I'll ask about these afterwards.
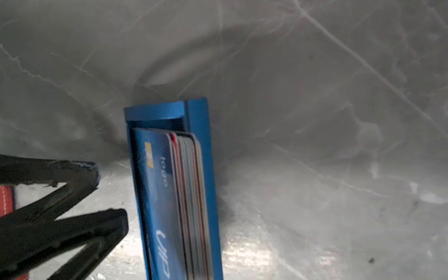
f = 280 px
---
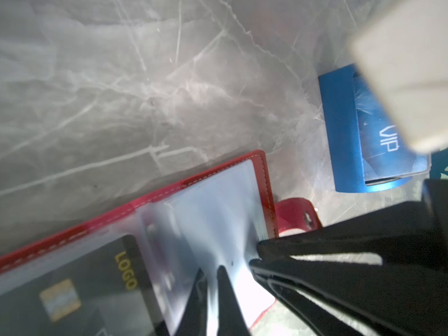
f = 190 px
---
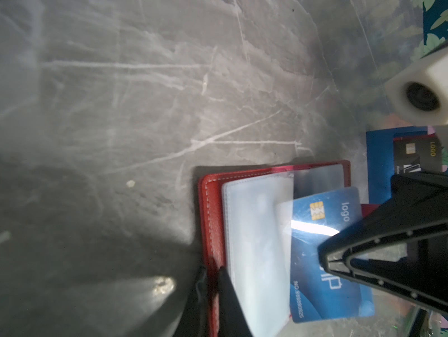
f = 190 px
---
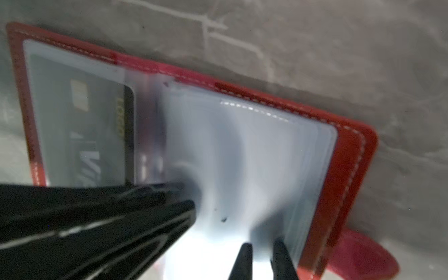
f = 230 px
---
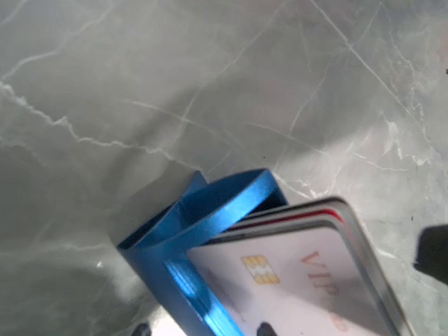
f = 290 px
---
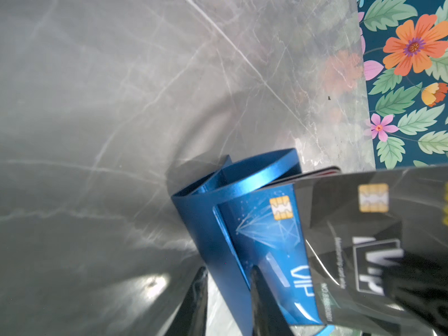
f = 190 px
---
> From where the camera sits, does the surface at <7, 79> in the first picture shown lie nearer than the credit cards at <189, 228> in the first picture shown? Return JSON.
{"result": false}
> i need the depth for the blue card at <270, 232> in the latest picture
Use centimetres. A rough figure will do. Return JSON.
{"result_cm": 8}
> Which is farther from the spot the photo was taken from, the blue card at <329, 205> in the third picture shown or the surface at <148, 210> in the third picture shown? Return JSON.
{"result": "blue card at <329, 205> in the third picture shown"}
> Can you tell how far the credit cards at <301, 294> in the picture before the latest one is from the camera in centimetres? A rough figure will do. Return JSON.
{"result_cm": 9}
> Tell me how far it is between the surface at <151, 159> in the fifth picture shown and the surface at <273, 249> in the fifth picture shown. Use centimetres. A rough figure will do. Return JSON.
{"result_cm": 6}
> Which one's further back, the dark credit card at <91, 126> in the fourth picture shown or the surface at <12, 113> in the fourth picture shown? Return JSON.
{"result": "surface at <12, 113> in the fourth picture shown"}
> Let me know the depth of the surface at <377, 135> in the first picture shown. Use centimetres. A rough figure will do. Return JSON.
{"result_cm": 15}
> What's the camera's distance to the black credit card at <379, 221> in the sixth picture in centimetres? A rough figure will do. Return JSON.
{"result_cm": 6}
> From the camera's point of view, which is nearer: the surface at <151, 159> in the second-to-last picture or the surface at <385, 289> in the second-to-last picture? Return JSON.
{"result": "surface at <385, 289> in the second-to-last picture"}
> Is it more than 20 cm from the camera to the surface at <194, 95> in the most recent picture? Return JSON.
{"result": false}
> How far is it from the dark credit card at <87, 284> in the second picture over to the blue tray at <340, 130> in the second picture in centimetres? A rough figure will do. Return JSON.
{"result_cm": 19}
